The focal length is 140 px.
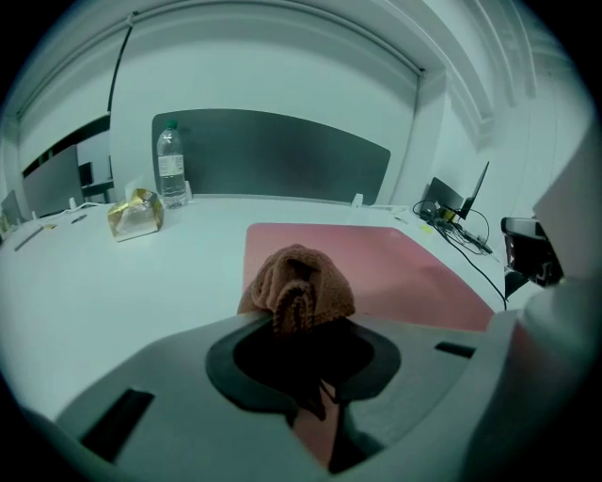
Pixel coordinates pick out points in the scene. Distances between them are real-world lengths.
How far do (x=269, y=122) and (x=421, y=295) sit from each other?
50.1 cm

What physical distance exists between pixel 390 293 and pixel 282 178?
39.6 centimetres

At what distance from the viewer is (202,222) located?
257 millimetres

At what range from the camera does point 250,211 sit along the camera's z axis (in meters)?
0.339

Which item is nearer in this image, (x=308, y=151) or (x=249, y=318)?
(x=249, y=318)

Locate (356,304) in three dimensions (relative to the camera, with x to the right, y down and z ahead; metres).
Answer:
(0.066, 0.077, 0.153)

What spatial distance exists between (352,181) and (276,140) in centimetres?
29.5

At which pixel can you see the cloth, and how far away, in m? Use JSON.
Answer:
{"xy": [299, 287], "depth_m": 0.081}

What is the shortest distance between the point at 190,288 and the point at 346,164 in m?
0.517

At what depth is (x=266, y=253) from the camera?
210 millimetres

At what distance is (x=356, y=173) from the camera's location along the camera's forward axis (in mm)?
463

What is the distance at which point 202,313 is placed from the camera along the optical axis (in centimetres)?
11.4

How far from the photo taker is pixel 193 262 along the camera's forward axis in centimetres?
16.7

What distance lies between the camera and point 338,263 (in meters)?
0.217

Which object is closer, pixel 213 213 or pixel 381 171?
pixel 213 213

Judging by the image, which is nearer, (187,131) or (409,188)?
(187,131)

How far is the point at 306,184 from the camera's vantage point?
439mm

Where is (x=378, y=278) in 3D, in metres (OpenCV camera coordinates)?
(0.119, 0.060, 0.199)
